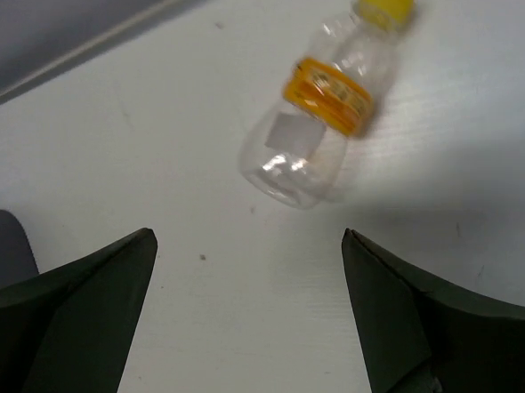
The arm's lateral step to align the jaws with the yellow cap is 7.7 cm right.
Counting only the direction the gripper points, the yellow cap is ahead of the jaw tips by 13.9 cm.
